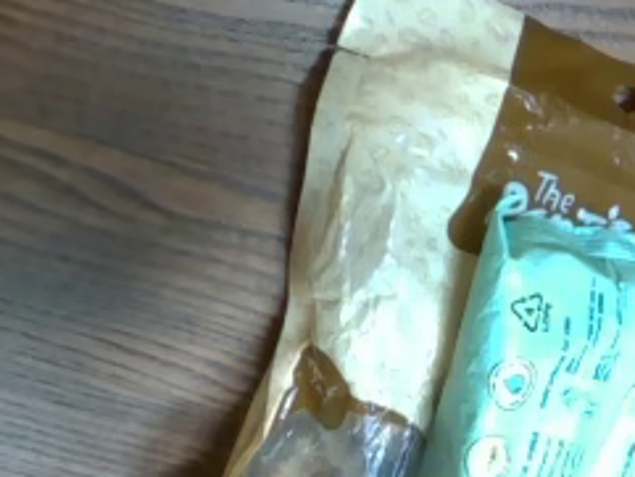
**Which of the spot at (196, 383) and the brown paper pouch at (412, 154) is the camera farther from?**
The spot at (196, 383).

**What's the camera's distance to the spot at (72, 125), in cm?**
22.2 cm.

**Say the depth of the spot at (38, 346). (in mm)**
242 mm.

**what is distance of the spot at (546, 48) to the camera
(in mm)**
231 mm.

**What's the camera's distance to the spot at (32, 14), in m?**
0.211 m.

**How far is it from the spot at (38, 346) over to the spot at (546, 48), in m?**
0.162 m.

